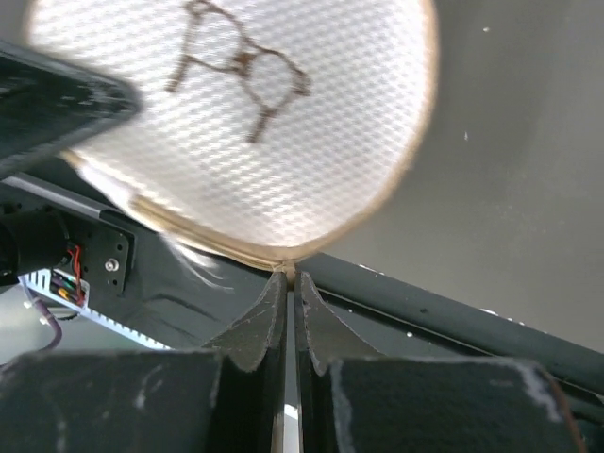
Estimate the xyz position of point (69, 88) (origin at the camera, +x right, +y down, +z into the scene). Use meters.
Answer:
(-0.087, -0.053, 0.137)

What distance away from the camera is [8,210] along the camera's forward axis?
1.371ft

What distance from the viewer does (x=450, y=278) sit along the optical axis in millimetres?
294

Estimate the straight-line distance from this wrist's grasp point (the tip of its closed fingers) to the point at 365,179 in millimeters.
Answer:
58

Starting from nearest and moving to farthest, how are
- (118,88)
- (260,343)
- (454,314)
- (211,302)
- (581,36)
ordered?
(260,343) → (118,88) → (581,36) → (454,314) → (211,302)

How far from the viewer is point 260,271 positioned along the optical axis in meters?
0.350

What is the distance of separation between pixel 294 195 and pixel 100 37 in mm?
98

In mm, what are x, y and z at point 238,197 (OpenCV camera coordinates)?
(-28, -14, 162)

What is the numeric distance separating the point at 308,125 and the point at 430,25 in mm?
67

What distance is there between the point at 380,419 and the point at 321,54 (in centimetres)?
15.0

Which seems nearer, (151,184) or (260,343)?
(260,343)

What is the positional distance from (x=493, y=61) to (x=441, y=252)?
0.142 m

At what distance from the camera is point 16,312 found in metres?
0.457

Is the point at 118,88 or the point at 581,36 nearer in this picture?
the point at 118,88

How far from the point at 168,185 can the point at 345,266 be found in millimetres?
200

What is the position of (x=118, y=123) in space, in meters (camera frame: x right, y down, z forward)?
(-0.073, -0.042, 0.146)

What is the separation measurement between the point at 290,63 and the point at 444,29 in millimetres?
170

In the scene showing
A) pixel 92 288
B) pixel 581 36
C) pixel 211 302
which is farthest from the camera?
pixel 92 288

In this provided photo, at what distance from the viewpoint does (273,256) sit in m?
0.170

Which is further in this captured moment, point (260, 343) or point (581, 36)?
point (581, 36)

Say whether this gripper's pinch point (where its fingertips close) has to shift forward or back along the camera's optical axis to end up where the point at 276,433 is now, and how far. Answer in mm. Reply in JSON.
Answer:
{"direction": "back", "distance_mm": 83}

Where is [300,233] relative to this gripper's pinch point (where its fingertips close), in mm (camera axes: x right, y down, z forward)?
(3, -18, 22)

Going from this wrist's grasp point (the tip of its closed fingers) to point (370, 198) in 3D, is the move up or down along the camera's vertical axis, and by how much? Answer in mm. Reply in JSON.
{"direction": "up", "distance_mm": 35}

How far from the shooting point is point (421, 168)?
0.932 ft

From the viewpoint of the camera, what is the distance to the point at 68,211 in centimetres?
39.3

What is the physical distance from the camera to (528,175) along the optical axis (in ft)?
0.860

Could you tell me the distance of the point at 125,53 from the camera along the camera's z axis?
143 mm
